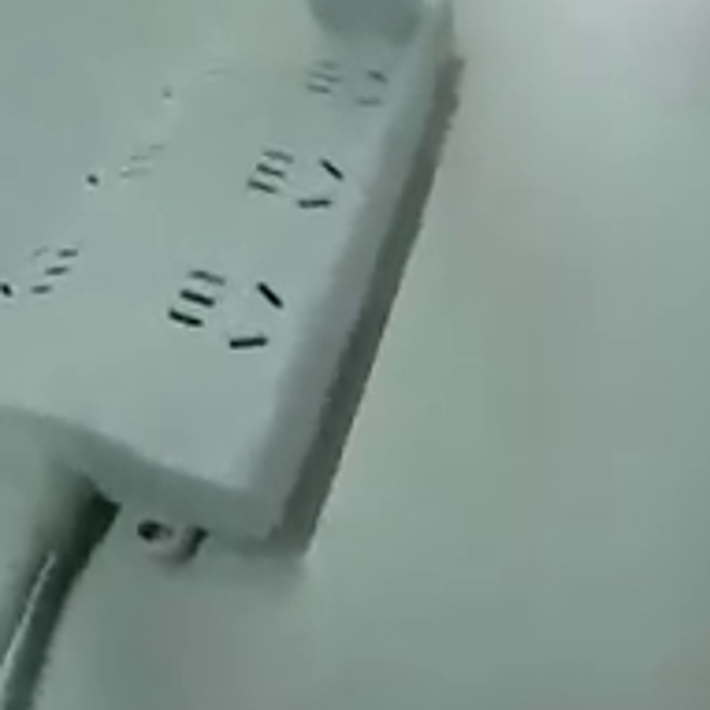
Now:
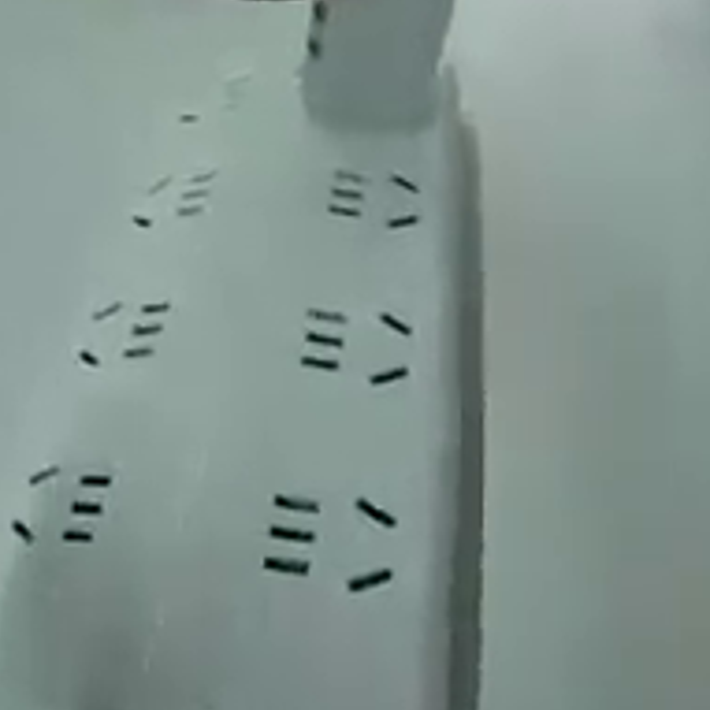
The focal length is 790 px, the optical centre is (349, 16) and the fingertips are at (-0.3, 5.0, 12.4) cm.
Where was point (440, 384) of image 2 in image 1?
[357, 234]
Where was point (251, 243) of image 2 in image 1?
[238, 103]
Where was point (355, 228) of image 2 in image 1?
[324, 100]
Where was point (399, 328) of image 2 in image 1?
[333, 172]
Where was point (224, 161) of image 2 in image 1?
[241, 51]
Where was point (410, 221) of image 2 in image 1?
[374, 102]
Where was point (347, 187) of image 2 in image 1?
[326, 72]
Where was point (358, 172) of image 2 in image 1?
[340, 63]
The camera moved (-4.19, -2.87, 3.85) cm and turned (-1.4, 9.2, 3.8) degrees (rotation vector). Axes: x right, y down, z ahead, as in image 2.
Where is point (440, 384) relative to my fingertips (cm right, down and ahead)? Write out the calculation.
Same point in image 1: (357, 234)
Lens distortion: large, but it mostly cancels out here
With the camera's turn undone = (357, 234) rotated by (1.4, -9.2, -3.8) degrees = (244, 219)
Parallax in x = 244 - 440 = -196 px
Pixels from centre = 244 - 349 = -105 px
Depth = (focal length * move right - pixels from centre * move ahead) / parallax = (790 * (-4.19) - (-105) * 3.85) / (-196) = (-3310.1 - (-404.25)) / (-196) = -2905.85 / (-196) = 14.8 cm
Right of the camera ~ 1.9 cm
Down from the camera ~ 7.5 cm
From the fingertips = (right, down, depth) - fingertips = (1.9, 7.5, 14.8) - (-0.3, 5.0, 12.4) = (2.2, 2.5, 2.4) cm
Would the fingertips close on that exact spot? no
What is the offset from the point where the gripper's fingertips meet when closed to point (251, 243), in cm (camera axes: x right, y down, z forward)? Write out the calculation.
Same point in image 1: (238, 103)
Lens distortion: small
With the camera's turn undone = (238, 103) rotated by (1.4, -9.2, -3.8) degrees = (111, 98)
Parallax in y = 98 - 243 = -145 px
Pixels from centre = 98 - 16 = 82 px
Depth = (focal length * move down - pixels from centre * move ahead) / parallax = (790 * (-2.87) - 82 * 3.85) / (-145) = (-2267.3 - 315.7) / (-145) = -2583 / (-145) = 17.8 cm
Right of the camera ~ -2.3 cm
Down from the camera ~ 5.3 cm
From the fingertips = (right, down, depth) - fingertips = (-2.3, 5.3, 17.8) - (-0.3, 5.0, 12.4) = (-2.0, 0.3, 5.4) cm
Would the fingertips close on that exact spot? no
